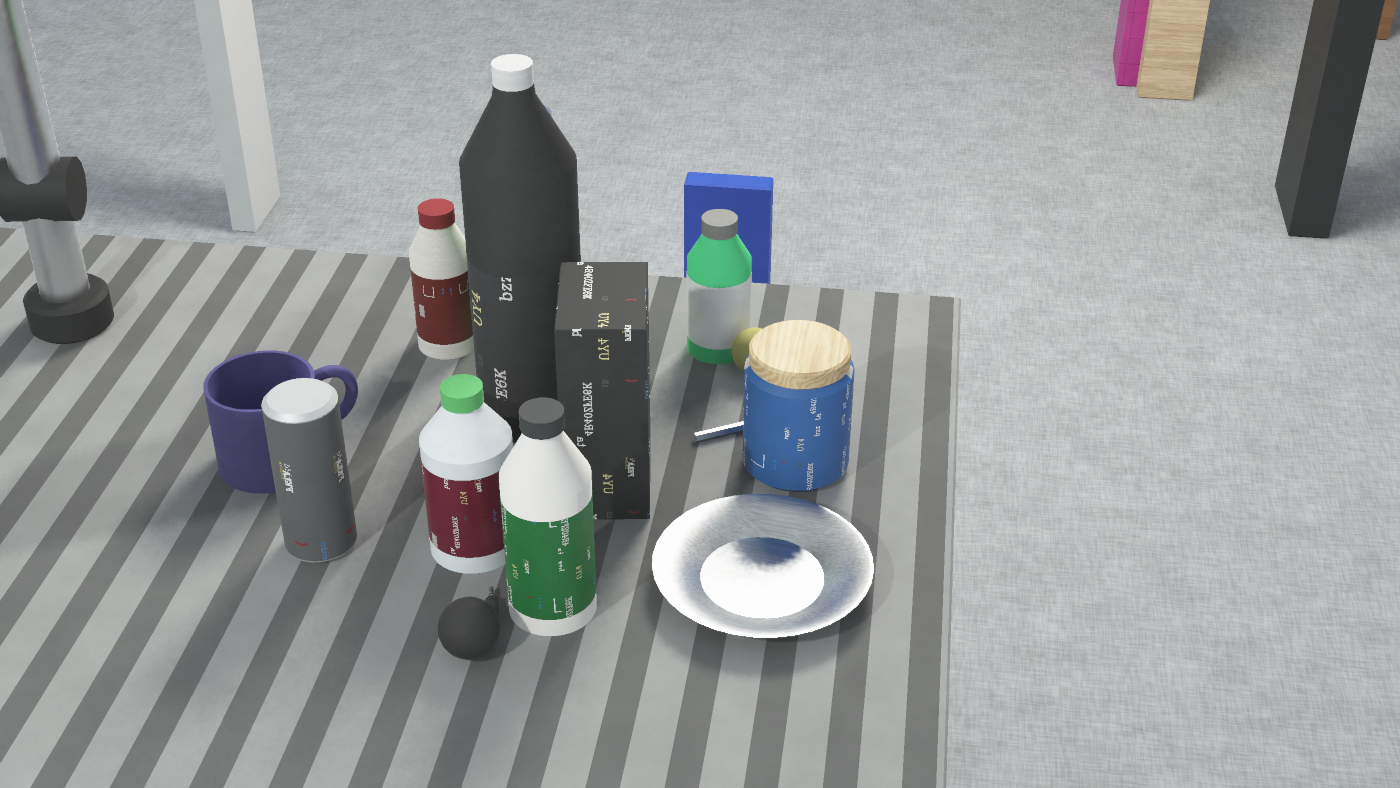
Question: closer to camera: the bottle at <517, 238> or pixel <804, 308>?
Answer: the bottle at <517, 238>

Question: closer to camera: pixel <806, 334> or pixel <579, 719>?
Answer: pixel <579, 719>

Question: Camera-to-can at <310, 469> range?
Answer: ~4.1 feet

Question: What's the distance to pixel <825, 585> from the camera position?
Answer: ~4.2 feet

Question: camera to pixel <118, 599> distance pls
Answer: ~4.2 feet

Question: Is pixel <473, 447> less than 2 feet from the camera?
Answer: no

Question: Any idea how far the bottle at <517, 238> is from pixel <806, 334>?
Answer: ~0.8 feet

